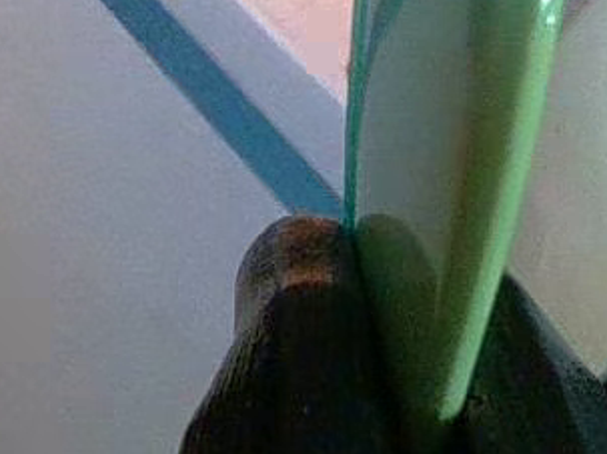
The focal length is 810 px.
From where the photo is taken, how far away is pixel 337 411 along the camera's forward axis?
61 mm

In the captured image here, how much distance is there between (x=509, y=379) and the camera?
6.4 centimetres

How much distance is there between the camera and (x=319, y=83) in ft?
1.166

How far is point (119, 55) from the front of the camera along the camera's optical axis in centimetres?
45.6

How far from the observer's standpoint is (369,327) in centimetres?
7.2

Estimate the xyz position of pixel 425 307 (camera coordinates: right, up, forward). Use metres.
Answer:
(0.010, -0.006, 0.064)

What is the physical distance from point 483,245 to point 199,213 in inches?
14.86

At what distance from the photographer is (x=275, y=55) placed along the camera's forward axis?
37.0 cm

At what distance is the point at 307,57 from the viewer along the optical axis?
0.372 m

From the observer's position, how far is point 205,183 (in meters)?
0.423

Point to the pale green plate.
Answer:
(467, 105)

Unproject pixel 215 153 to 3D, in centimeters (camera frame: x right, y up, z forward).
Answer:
(-4.6, 3.9, 41.6)
